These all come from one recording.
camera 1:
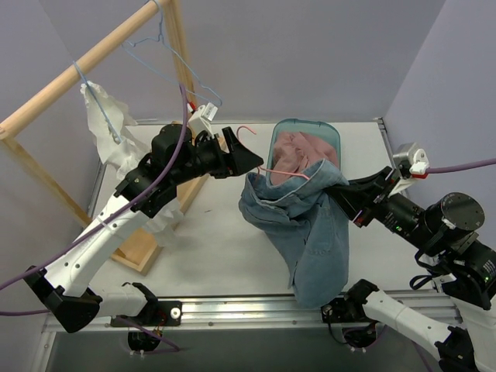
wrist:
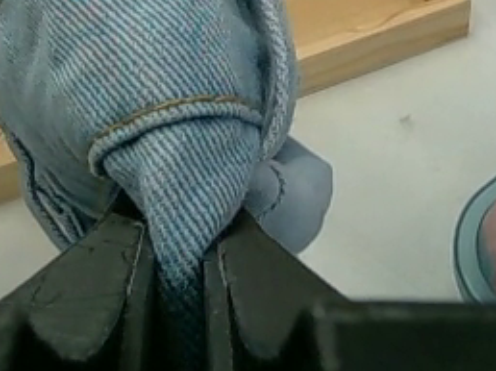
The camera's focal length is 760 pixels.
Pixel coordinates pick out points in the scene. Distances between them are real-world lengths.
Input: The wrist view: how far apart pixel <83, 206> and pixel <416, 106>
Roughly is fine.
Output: Roughly 0.65 m
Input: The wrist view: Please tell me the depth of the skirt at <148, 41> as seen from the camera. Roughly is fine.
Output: Roughly 0.11 m
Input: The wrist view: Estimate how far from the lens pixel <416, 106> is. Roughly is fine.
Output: Roughly 0.75 m
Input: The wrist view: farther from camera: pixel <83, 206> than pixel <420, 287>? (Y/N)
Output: N
